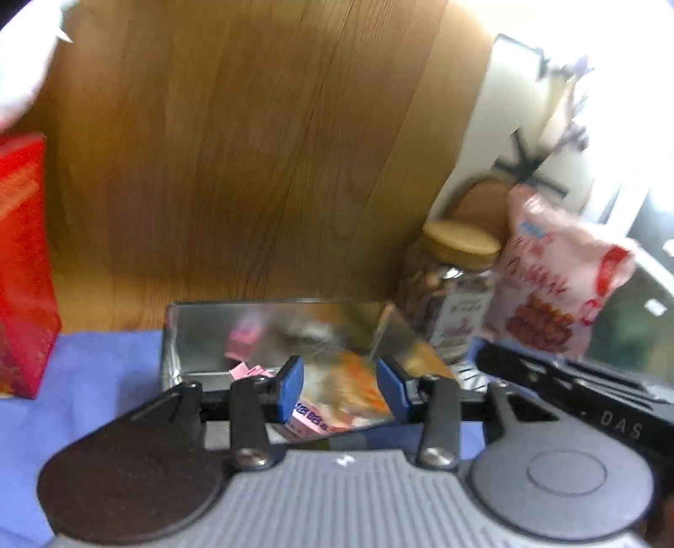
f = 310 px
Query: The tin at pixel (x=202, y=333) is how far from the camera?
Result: 22.9 cm from the camera.
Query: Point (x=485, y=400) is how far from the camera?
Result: 9.1 cm from the camera.
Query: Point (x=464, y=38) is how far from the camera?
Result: 23.3 cm from the camera.
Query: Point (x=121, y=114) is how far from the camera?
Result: 18.4 cm from the camera.
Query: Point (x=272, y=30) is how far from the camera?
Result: 18.6 cm from the camera.
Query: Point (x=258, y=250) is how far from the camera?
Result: 31.9 cm from the camera.
